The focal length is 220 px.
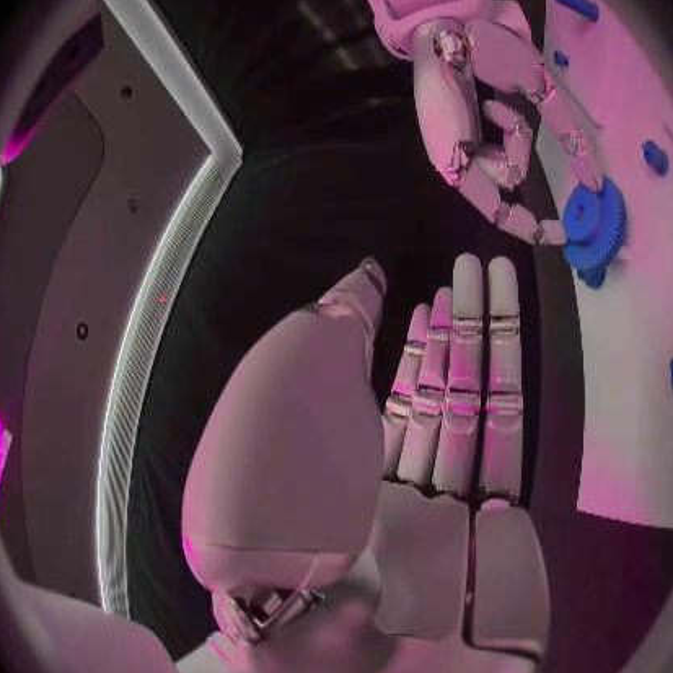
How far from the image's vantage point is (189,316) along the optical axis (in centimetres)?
99.5

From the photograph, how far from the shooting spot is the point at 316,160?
978mm

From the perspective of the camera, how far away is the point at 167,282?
1089mm

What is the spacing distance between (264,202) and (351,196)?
1.638 feet

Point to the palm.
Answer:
(448,448)

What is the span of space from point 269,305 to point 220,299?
1.042 ft

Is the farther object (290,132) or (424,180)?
(290,132)

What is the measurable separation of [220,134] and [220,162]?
179 mm

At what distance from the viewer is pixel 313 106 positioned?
3.455ft

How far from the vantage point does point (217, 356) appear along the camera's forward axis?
82.1 cm

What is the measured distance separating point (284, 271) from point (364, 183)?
410mm

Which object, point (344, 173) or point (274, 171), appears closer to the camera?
point (344, 173)

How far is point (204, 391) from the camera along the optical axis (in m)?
0.801

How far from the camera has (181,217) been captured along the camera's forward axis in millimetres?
1131

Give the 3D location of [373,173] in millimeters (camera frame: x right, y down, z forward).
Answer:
(140, -517, 784)

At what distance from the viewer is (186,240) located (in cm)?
116.4

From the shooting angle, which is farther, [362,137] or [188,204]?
[188,204]

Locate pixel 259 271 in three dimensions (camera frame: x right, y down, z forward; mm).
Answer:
(-312, -213, 866)
